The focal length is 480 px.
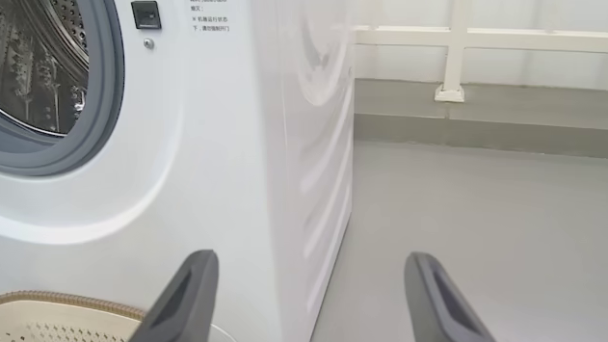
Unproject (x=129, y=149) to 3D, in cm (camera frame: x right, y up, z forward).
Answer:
(-16.3, 1.9, 44.4)

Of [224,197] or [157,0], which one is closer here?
[157,0]

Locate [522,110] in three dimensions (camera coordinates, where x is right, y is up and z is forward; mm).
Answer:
(500, 137, 1106)

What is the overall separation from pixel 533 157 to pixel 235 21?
0.90 metres

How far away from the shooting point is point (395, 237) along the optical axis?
835 mm

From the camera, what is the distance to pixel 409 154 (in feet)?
3.54

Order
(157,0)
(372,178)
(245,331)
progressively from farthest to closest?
(372,178)
(245,331)
(157,0)

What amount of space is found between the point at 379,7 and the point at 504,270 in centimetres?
68.7

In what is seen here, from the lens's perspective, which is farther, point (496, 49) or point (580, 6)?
point (496, 49)

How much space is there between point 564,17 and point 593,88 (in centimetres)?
22.4

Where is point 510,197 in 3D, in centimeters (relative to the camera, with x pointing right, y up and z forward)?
(39.6, -5.2, 92.2)

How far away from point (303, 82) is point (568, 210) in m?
0.66

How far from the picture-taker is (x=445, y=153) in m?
1.08

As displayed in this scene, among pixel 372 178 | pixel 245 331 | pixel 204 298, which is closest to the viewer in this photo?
pixel 204 298

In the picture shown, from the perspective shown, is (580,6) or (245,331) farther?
(580,6)

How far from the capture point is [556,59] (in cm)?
117.9

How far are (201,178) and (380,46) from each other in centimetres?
90.8

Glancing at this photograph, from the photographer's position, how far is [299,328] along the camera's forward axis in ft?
1.81

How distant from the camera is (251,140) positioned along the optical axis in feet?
1.26

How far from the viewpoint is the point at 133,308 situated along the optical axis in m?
0.54

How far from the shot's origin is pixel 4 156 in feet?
1.61

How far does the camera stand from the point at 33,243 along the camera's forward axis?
1.728 feet

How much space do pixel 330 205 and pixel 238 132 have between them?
0.32 m
